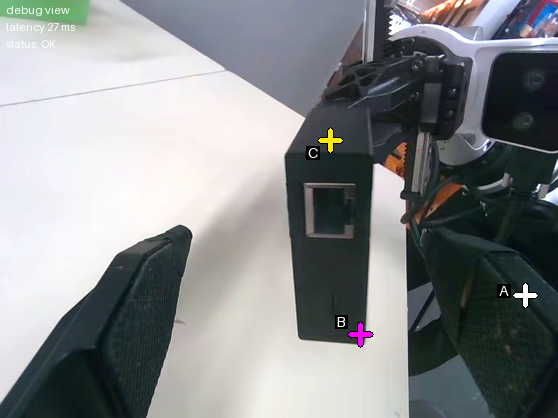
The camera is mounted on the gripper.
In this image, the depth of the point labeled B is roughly 9 centimeters.
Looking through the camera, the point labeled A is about 6 centimeters away.
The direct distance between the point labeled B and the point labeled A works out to 4 centimeters.
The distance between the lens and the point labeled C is 8 centimeters.
